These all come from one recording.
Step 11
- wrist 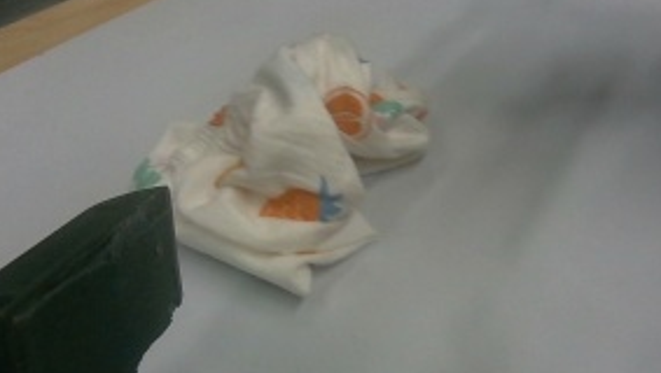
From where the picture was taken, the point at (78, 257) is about 6.8 centimeters away.
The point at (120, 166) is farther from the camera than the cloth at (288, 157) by 6.8 centimeters.
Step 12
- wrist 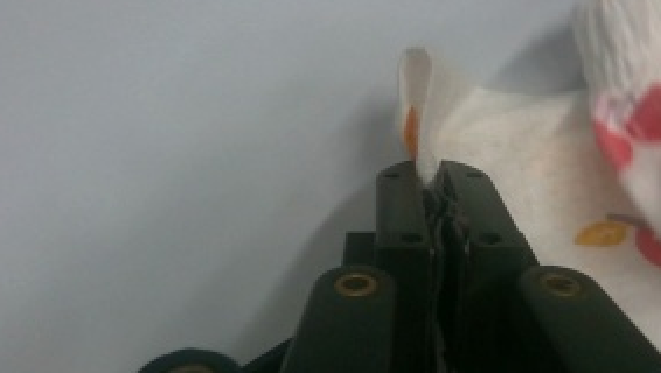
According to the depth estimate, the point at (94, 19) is 14.0 centimeters from the camera.
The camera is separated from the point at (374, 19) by 13.4 centimeters.
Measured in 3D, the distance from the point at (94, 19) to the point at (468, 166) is 10.6 centimeters.
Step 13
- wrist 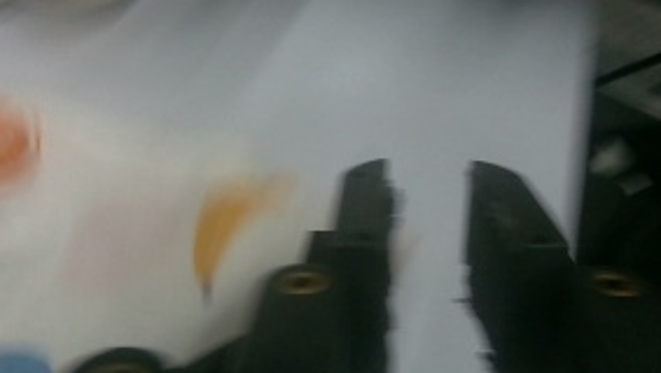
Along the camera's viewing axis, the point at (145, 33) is 21.9 centimeters out.
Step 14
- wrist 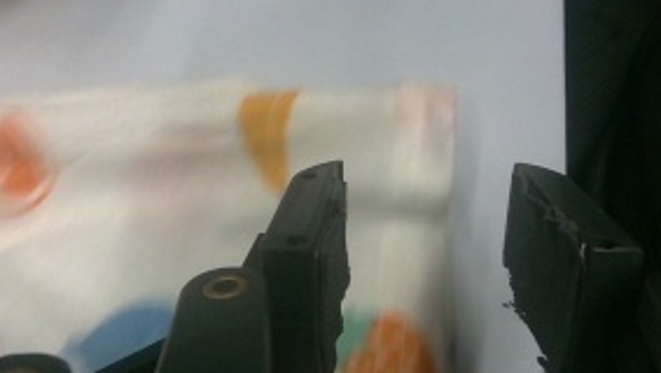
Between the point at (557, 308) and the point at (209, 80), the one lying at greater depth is the point at (209, 80).
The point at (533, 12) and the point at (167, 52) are 12.1 centimeters apart.
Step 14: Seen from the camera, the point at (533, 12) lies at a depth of 16.2 centimeters.
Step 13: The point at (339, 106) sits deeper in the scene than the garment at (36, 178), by 3.5 centimeters.
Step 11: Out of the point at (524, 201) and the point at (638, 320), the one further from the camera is the point at (524, 201).
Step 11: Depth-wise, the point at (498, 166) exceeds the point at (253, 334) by 6.0 centimeters.
